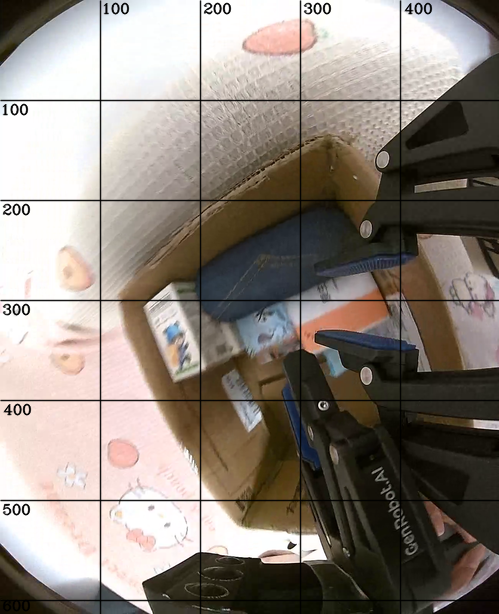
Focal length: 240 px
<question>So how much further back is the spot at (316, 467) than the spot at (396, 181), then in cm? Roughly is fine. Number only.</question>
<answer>4</answer>
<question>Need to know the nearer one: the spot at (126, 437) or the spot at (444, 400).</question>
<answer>spot at (444, 400)</answer>
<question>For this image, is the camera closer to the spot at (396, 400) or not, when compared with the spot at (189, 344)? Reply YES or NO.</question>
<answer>YES</answer>
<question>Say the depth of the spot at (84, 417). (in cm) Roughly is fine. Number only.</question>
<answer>40</answer>
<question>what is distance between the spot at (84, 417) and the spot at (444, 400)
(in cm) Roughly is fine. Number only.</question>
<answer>63</answer>
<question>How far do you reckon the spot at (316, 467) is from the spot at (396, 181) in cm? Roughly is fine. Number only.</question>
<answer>14</answer>
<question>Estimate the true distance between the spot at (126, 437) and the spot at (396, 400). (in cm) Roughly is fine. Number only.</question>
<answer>59</answer>
